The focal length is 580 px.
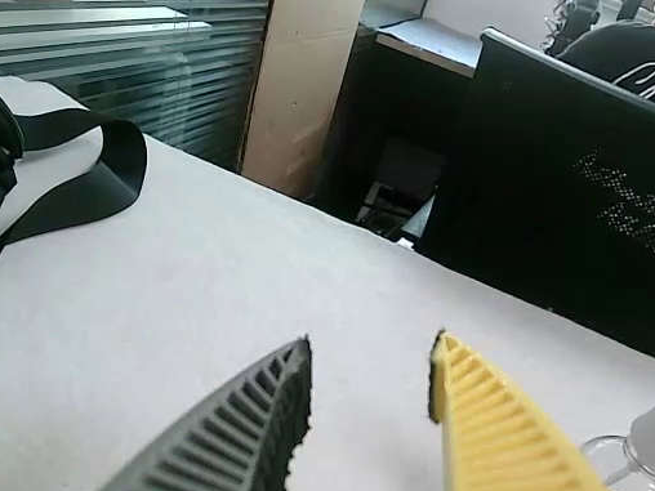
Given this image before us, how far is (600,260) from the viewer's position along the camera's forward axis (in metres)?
0.609

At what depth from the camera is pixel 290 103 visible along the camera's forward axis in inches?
55.12

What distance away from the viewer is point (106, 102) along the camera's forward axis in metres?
0.907

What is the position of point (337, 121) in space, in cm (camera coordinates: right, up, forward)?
(3.0, 38.0, 177.3)

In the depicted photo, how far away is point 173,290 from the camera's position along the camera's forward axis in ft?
1.327

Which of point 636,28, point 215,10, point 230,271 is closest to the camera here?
point 230,271

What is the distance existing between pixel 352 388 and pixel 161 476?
294mm

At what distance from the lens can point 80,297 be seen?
0.375 meters

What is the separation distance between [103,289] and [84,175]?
0.129 metres

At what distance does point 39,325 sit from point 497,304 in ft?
1.143

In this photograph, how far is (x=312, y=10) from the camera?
128.6 centimetres

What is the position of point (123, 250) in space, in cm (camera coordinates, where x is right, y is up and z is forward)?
(-14.6, -0.3, 42.7)

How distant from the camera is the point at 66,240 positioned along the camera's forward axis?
42.0 centimetres

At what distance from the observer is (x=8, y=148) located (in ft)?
1.394

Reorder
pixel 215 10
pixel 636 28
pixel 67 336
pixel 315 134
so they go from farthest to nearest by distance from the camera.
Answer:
pixel 315 134 > pixel 215 10 > pixel 636 28 > pixel 67 336

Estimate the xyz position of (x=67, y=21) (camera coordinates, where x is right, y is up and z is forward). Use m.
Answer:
(-0.340, 0.294, 0.778)

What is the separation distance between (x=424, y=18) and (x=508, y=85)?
7.033 ft

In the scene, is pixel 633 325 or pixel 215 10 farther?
pixel 215 10

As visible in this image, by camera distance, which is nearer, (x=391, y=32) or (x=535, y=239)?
(x=535, y=239)

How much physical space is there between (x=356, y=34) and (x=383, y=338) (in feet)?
4.524

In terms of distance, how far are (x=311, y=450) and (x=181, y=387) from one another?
8.1 cm

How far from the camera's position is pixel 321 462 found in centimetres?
31.6
